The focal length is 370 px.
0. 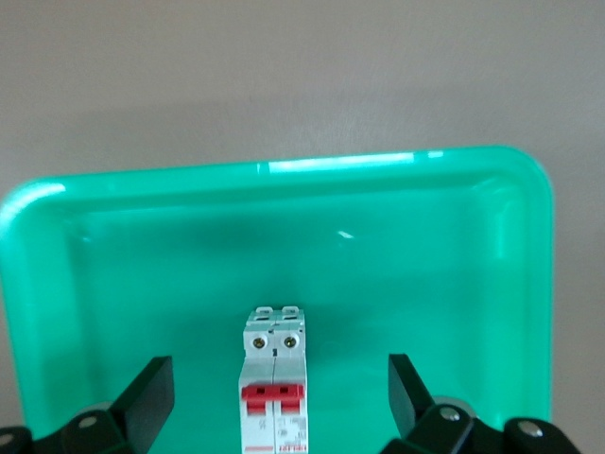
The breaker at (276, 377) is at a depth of 19.0 centimeters.
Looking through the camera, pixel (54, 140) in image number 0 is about 23.1 centimeters away.
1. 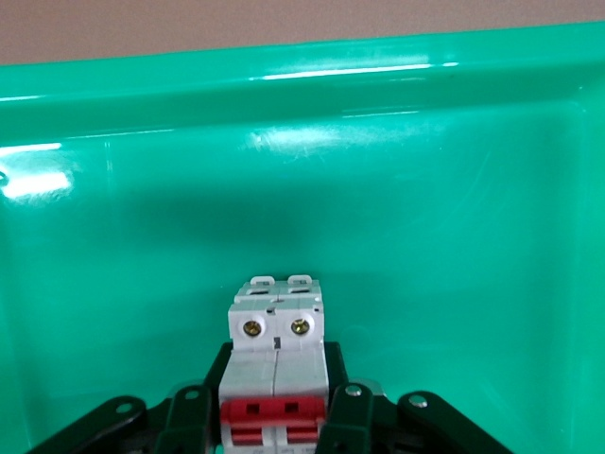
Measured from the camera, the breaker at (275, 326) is 13.9 centimeters away.
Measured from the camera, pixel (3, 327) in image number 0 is 24.4 centimeters away.
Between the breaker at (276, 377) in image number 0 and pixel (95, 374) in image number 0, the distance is 14.7 centimeters.
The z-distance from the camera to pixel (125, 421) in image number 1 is 10.2 centimeters.
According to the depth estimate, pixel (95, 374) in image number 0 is 25.2 centimeters from the camera.
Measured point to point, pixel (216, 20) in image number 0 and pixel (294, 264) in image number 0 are 16.1 centimeters apart.
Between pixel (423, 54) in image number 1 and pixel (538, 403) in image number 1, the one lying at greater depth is pixel (538, 403) in image number 1.
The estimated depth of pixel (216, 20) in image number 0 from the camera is 22.4 centimeters.
